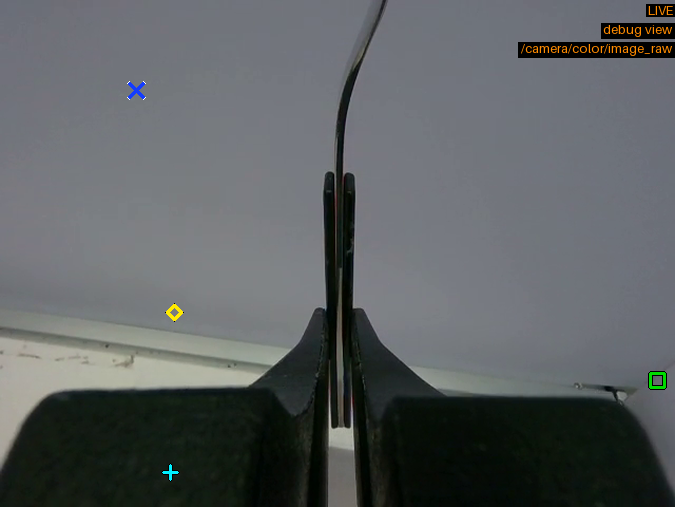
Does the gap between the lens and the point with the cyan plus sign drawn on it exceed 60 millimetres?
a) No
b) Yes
a)
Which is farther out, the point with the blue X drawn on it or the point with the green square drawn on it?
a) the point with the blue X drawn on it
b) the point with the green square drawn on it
b)
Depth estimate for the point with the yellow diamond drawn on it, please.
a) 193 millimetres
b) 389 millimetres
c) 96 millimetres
b)
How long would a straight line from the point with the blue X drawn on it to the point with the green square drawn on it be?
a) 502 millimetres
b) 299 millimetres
a)
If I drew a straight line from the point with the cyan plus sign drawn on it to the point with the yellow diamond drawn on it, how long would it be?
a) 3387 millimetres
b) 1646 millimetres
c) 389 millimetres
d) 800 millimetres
c)
